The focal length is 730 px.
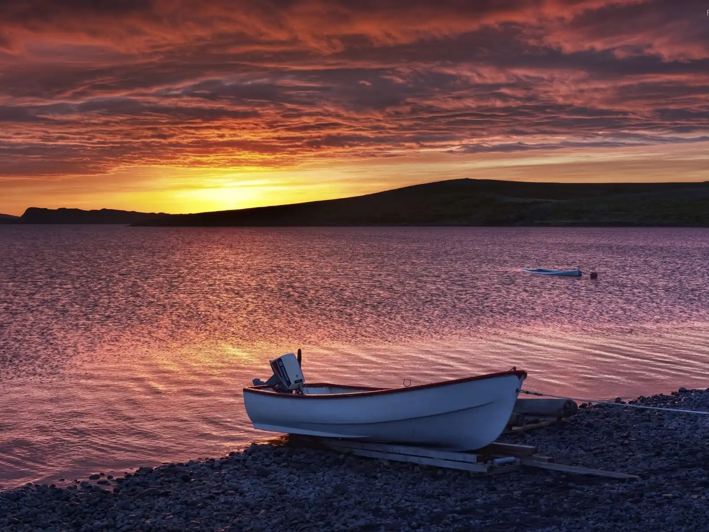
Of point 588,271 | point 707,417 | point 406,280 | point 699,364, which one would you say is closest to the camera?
point 707,417

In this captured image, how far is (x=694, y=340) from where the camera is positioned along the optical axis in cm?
2933

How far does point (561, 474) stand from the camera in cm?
1294

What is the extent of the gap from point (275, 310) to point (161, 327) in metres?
8.65

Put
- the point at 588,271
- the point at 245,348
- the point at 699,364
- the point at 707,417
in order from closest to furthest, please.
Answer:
the point at 707,417 < the point at 699,364 < the point at 245,348 < the point at 588,271

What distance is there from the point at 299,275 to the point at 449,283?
17.7 metres

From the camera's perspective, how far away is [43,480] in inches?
539

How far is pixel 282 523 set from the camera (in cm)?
1128

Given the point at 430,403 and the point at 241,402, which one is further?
the point at 241,402

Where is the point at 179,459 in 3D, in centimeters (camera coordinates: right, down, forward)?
(-362, 400, 1498)

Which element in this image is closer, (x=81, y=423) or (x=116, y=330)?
(x=81, y=423)

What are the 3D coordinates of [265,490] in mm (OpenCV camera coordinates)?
(-1570, 3945, 12767)

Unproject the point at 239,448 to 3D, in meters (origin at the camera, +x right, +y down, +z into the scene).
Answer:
(-2.49, 3.94, 15.64)

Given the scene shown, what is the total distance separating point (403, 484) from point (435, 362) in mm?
12271

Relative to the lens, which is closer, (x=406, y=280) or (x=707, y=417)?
(x=707, y=417)

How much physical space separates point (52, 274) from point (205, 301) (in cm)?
3272

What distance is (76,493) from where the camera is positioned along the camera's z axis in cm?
1257

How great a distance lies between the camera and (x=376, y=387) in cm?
2025

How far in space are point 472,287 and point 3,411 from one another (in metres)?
39.8

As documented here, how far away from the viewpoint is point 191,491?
1272 centimetres

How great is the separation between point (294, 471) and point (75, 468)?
4.47 meters

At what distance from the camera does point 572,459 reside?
45.7 feet

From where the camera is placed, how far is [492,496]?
12026 millimetres
